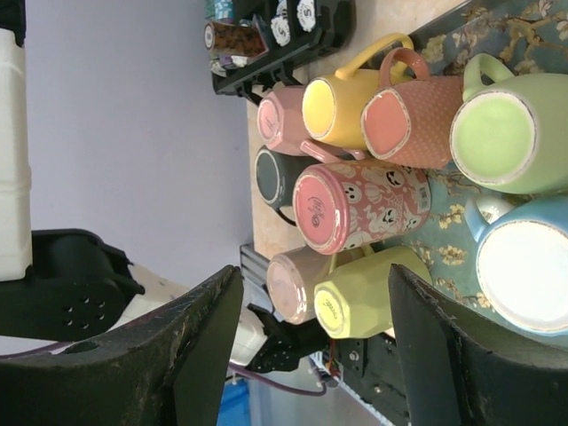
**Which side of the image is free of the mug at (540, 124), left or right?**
Left.

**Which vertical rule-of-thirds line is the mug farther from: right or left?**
Left.

